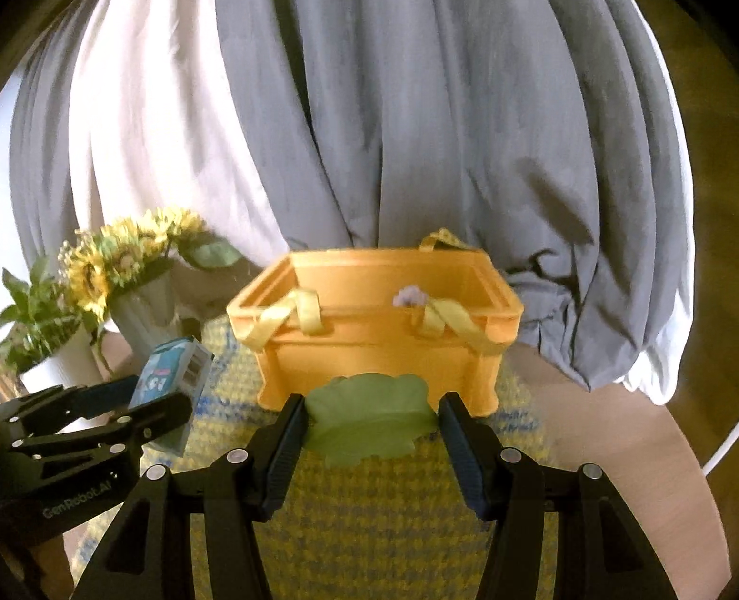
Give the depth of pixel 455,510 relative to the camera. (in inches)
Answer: Looks like 7.9 inches.
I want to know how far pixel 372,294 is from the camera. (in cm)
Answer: I'd say 42.8 centimeters.
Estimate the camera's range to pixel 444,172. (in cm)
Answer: Pixel 444,172 sits about 35.8 centimeters away.
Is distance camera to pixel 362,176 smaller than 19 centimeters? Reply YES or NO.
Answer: NO
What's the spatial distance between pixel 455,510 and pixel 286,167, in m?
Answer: That's roughly 0.461 meters.
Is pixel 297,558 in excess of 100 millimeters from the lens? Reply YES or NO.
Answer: YES
